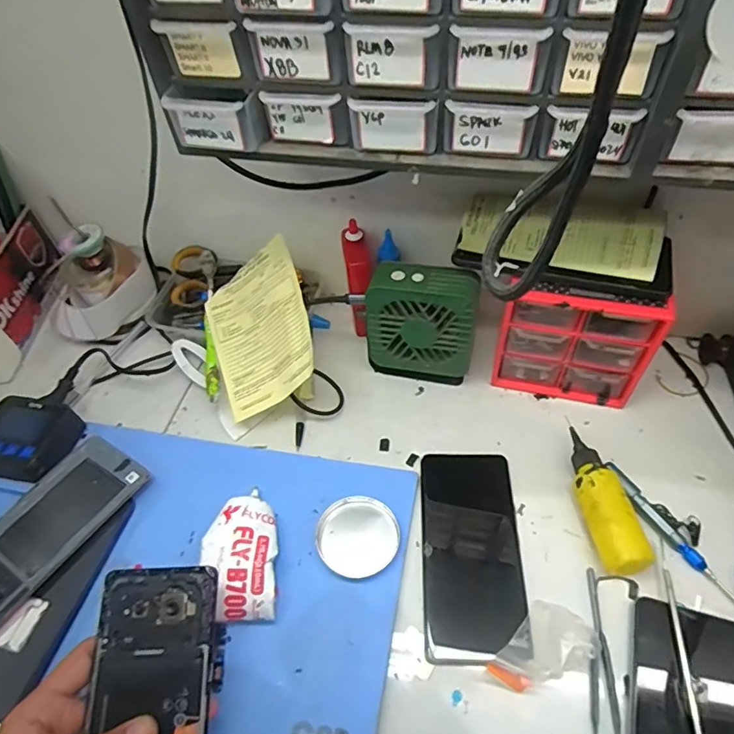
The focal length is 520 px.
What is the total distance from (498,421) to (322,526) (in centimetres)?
18.8

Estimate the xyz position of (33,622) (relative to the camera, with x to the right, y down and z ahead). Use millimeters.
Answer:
(-239, 184, 370)

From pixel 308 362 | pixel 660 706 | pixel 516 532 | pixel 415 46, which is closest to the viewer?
pixel 415 46

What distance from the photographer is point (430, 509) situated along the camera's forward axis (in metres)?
0.420

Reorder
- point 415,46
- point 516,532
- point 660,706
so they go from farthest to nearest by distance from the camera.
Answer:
point 516,532 > point 660,706 > point 415,46

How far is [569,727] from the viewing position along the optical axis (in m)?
0.322

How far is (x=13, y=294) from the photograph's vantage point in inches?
21.83

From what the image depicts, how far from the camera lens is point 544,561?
0.397 m

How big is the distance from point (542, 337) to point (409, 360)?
122mm

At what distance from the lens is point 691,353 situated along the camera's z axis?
51.5cm

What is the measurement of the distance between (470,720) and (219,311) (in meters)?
0.405

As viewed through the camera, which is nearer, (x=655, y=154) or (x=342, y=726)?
(x=655, y=154)

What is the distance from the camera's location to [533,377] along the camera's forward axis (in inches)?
19.51

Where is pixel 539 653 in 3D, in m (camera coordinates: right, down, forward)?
(0.118, 0.196, 0.345)

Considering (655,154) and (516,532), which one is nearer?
(655,154)

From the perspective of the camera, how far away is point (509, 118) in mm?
297

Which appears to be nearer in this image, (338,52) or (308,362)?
(338,52)

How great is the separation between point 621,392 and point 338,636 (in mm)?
325

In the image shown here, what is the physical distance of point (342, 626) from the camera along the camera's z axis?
0.365 meters

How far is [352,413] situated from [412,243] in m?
0.174

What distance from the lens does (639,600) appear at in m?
0.368

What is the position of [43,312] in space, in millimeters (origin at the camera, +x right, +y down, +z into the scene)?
(-365, -60, 598)

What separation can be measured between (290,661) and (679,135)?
15.89 inches
